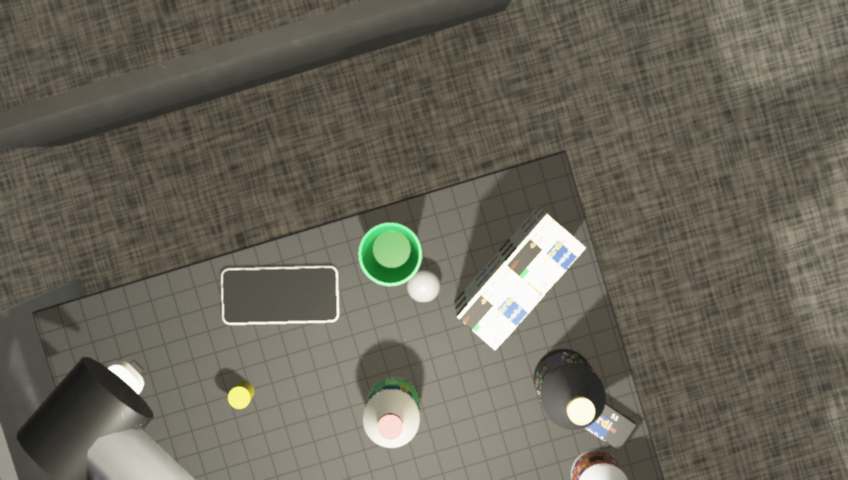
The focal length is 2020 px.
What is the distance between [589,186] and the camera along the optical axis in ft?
10.475

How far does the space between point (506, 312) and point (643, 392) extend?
91.1 cm

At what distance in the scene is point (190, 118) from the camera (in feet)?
10.458

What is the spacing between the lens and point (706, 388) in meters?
3.211

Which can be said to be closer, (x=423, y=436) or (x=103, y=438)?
(x=103, y=438)

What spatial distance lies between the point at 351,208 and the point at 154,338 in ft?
2.260

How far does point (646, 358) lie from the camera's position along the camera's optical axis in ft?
10.525

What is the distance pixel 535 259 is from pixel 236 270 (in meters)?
0.423

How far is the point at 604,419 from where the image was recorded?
254.6cm

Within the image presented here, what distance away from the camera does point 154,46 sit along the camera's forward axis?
3.181 meters

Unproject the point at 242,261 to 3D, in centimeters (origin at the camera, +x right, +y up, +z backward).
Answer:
(-23.1, -2.7, -256.4)

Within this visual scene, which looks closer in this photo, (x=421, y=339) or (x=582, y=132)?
(x=421, y=339)

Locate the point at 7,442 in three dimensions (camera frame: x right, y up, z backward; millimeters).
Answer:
(-503, -245, -2438)

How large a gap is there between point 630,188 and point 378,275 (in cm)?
81.6

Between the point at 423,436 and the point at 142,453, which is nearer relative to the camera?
the point at 142,453

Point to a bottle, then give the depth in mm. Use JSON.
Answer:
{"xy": [569, 389], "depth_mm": 2339}

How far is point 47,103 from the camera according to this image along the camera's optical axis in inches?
91.26

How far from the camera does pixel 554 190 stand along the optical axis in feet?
8.393

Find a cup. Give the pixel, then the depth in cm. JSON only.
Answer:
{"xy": [390, 254], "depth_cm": 255.9}
